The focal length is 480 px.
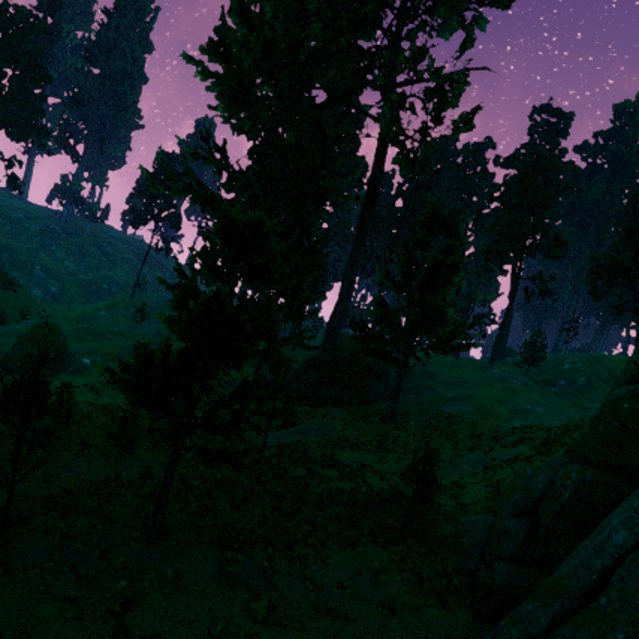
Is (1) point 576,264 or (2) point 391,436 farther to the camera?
(1) point 576,264

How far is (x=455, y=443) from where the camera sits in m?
33.4

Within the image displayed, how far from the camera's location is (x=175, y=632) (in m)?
10.6

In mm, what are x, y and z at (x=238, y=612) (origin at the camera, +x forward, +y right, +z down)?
(11748, -2156, 7879)

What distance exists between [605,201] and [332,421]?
7017 cm

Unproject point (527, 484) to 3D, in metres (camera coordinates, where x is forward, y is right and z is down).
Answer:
(16.71, 6.98, 5.73)

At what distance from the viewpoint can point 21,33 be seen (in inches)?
2638

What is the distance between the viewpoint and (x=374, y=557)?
50.6 feet

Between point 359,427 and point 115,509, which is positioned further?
point 359,427

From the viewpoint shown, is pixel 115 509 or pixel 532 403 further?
pixel 532 403

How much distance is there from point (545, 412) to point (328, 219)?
4217 centimetres

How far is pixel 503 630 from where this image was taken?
37.3ft

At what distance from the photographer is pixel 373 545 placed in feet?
52.8

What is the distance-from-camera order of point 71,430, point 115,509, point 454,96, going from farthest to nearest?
point 454,96
point 71,430
point 115,509

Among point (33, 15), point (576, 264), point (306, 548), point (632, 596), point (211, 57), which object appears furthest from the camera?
point (576, 264)

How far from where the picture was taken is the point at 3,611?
10.8m

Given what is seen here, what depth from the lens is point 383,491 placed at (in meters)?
22.6

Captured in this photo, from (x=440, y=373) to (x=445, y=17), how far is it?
31.2 m

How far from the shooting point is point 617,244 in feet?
156

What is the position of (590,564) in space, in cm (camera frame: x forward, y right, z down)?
(1145, 629, 584)

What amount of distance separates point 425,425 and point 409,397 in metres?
8.33

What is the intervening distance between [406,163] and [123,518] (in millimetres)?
36003

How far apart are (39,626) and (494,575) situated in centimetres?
1289
